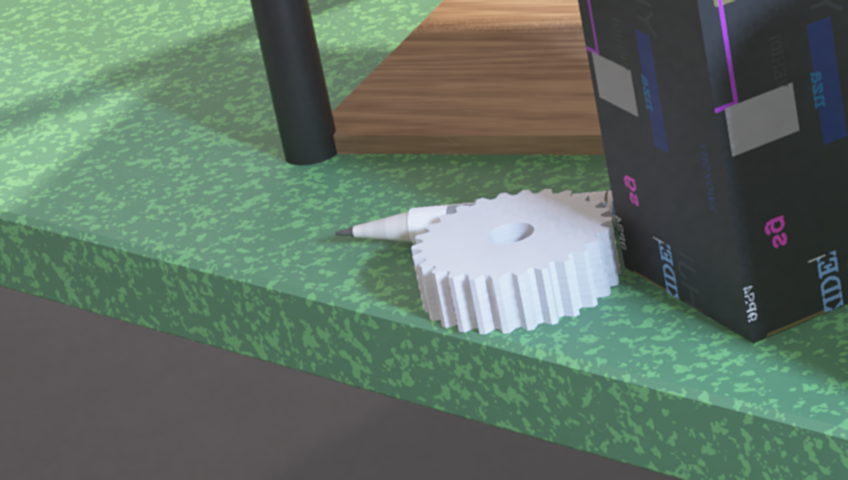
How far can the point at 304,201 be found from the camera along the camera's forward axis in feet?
3.289

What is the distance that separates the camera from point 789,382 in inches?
32.97

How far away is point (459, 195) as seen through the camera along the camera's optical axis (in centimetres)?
98.5

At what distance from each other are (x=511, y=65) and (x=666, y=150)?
0.196 meters

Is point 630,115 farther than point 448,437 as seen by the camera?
No

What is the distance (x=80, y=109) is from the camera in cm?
111.0

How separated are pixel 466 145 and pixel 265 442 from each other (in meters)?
1.189

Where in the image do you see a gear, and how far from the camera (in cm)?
[516, 261], 89.4 cm

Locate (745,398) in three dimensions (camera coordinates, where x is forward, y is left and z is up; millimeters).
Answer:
(834, -83, -41)

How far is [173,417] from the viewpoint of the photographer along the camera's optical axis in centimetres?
224.2

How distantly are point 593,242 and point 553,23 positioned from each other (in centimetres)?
20.0

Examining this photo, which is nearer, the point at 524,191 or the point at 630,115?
the point at 630,115

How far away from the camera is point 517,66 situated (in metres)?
1.054

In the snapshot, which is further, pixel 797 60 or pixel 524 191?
pixel 524 191

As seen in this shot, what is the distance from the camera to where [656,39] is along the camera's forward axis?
2.781 feet

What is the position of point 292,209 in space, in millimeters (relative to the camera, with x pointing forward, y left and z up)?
(999, 41, 9)

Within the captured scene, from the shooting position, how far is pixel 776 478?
834mm

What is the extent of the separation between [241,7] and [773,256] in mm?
367
